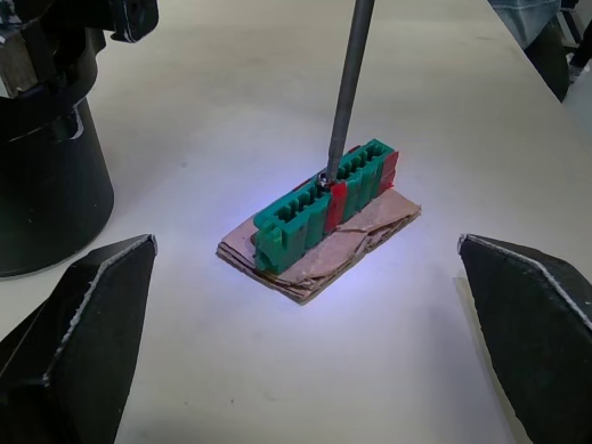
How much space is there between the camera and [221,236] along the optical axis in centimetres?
12.0

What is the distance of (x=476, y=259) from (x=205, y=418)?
0.063 meters

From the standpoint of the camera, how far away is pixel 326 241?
116 mm

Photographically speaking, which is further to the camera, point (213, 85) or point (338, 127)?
point (213, 85)

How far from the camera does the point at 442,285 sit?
0.113 m

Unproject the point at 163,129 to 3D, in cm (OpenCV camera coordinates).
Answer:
(-4.5, -3.1, 15.0)

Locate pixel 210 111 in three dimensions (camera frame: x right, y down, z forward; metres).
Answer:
(-0.031, -0.040, 0.160)

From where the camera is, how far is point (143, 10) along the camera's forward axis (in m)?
0.083

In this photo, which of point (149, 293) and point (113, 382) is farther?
point (149, 293)

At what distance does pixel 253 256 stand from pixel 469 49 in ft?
0.523

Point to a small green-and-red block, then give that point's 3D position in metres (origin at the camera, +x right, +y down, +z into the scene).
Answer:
(326, 202), at (0.007, -0.005, 0.109)

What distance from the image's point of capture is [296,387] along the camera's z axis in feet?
0.303

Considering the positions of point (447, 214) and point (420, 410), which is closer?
point (420, 410)

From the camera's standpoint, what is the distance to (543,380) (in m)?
0.073

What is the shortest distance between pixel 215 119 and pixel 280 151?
0.029 metres

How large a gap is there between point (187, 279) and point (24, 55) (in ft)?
0.199

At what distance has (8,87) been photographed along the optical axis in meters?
0.065

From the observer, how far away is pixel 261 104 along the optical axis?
16.4cm
